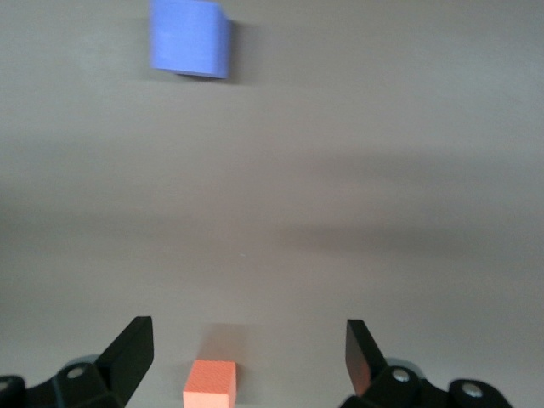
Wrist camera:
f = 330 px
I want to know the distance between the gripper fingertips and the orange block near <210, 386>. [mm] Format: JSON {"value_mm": 341}
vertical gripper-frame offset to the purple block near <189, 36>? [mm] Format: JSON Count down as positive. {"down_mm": -198}
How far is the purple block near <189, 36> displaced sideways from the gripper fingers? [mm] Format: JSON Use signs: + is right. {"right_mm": -66}
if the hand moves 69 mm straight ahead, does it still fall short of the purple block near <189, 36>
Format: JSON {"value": true}
